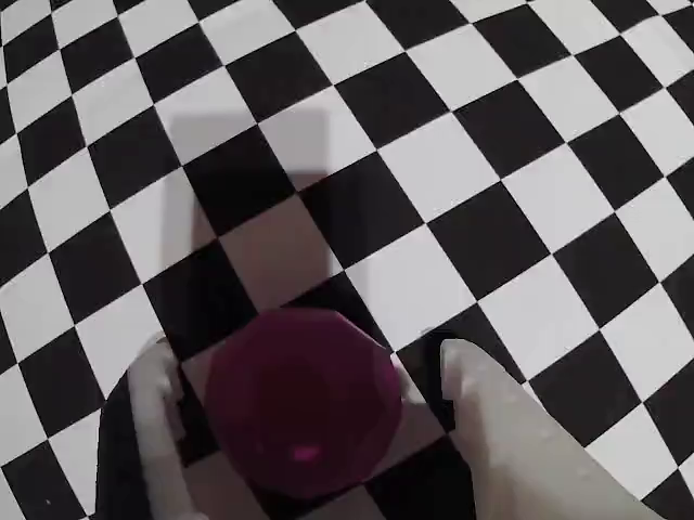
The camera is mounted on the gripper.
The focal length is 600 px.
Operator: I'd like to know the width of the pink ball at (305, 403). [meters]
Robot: Approx. 0.032 meters.
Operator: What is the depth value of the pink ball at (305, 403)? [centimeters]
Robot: Approx. 8.9 centimeters.
